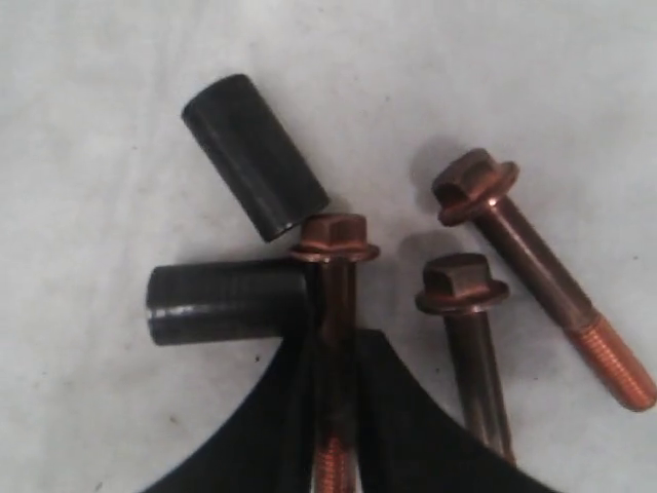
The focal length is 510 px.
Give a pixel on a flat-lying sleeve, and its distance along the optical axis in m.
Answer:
(227, 300), 0.101 m

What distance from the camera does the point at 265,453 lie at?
2.73 inches

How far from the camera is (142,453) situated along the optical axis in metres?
0.114

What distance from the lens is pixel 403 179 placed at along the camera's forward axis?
0.116 meters

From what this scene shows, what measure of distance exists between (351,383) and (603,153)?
0.256 feet

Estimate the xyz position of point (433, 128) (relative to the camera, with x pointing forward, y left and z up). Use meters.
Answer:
(0.116, -0.024, 0.022)

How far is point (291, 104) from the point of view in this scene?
11.4 centimetres

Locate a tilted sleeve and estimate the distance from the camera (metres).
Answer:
[255, 154], 0.100 metres

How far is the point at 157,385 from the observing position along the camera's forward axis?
114 mm

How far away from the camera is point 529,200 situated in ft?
0.388

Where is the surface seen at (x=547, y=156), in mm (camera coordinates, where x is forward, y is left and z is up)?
(118, -51, 16)

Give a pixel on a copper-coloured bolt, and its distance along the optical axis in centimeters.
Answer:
[334,239], 10.1 centimeters

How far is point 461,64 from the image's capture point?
0.117 m

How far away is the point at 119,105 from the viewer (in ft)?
0.372

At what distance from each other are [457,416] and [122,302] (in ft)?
0.264

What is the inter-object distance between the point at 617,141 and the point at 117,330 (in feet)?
0.400
